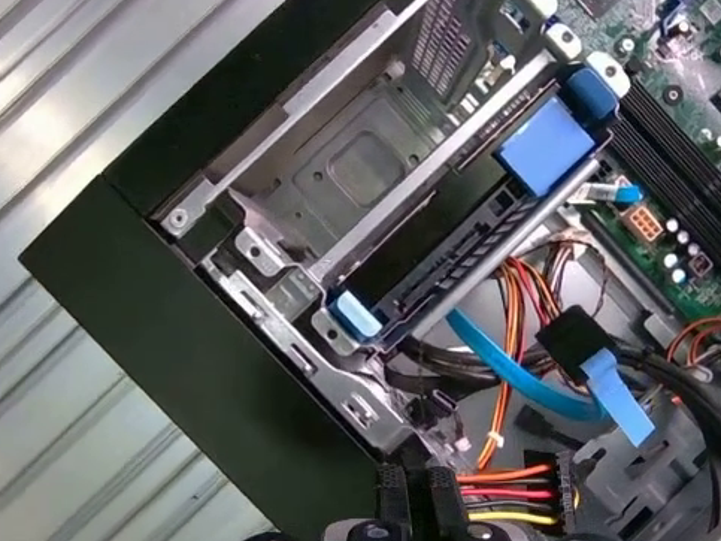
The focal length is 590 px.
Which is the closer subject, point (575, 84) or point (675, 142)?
point (575, 84)

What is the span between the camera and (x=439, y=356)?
0.282m

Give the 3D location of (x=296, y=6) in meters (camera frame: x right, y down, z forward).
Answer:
(-0.019, -0.079, 0.175)

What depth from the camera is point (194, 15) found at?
1.146 ft

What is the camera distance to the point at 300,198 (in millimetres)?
349

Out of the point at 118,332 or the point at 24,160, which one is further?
the point at 24,160

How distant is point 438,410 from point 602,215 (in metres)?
0.153

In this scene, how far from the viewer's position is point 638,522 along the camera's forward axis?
34.1 centimetres

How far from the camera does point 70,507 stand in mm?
358

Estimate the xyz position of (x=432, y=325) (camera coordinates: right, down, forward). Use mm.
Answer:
(25, 19, 206)

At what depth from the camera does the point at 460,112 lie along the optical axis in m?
0.327

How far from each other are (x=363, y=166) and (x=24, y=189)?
20.1 centimetres

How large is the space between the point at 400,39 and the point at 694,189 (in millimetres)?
189

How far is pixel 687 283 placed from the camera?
0.336 metres

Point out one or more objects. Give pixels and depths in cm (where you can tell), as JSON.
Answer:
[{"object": "disk", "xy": [466, 248], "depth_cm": 20.0}, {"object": "flat blue cable", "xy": [526, 374]}]

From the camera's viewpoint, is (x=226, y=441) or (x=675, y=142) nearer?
(x=226, y=441)

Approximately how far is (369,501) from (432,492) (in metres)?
0.055

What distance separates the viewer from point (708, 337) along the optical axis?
0.338m
